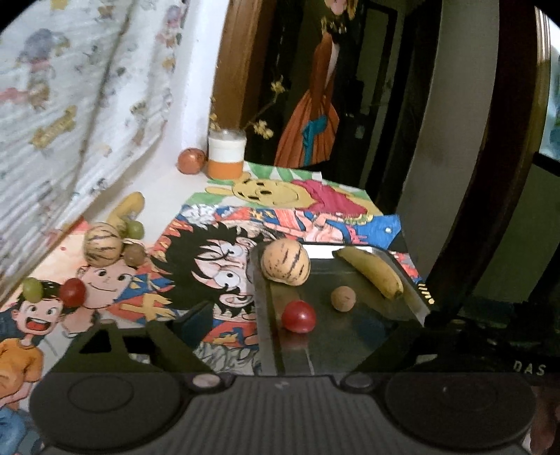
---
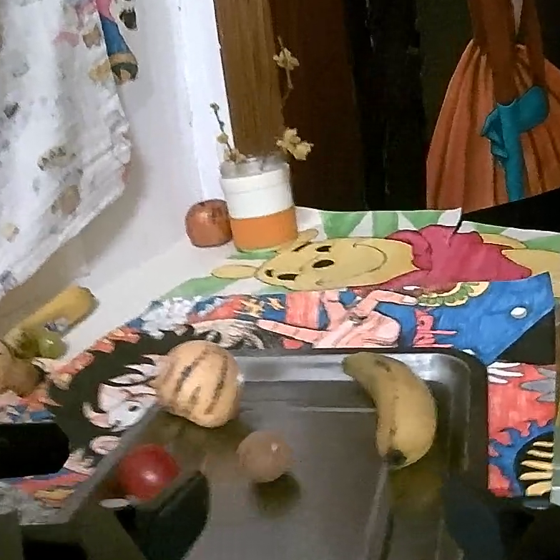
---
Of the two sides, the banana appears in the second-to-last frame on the left.
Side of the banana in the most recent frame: right.
